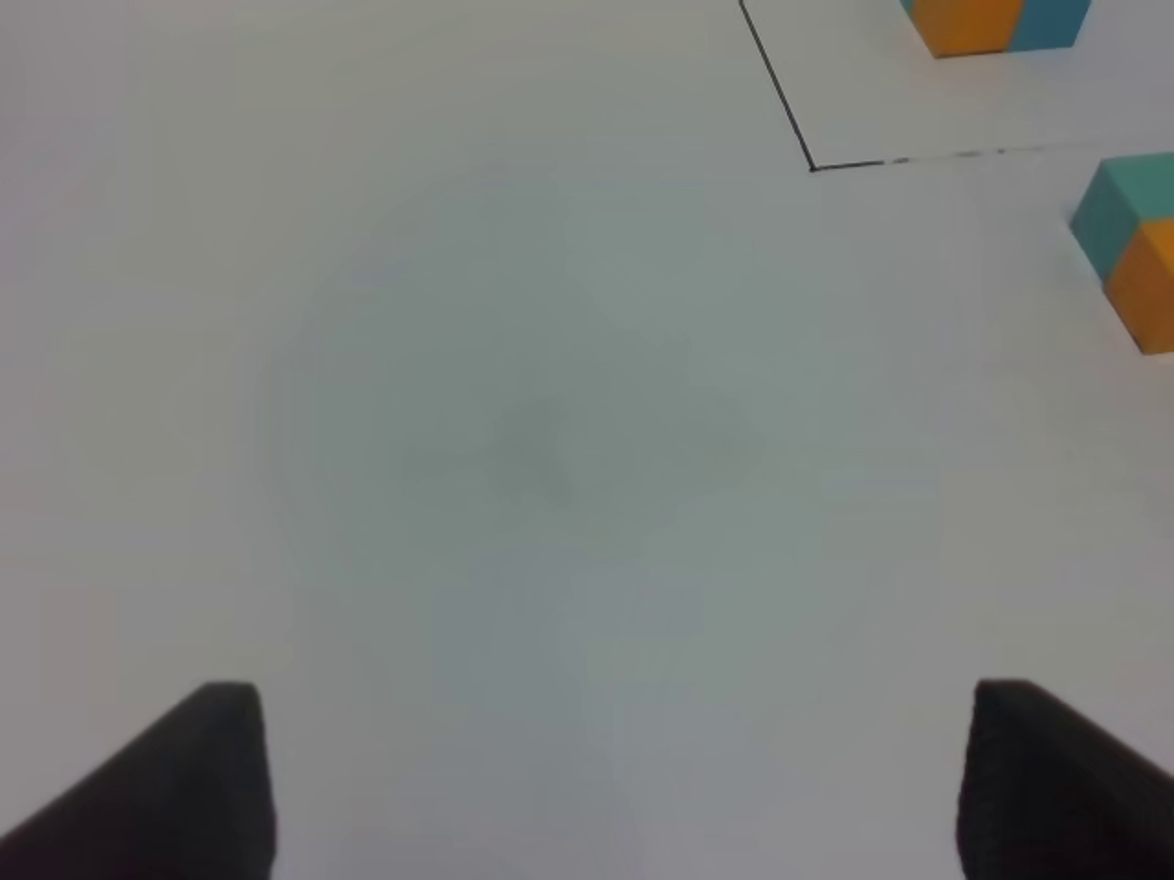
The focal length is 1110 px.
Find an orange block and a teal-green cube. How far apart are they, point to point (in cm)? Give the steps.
Orange block: pixel (1140, 288), depth ~ 46.3 cm
Teal-green cube: pixel (1130, 191), depth ~ 47.2 cm
Gap in the image plane ~ 4.2 cm
Depth gap = 47.2 - 46.3 = 0.9 cm
Total distance = sqrt(gap in the image plane**2 + depth gap**2) = sqrt(4.2**2 + 0.9**2) = 4.3 cm
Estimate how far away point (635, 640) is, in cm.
38.8
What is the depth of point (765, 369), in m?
0.461
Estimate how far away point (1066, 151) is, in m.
0.541
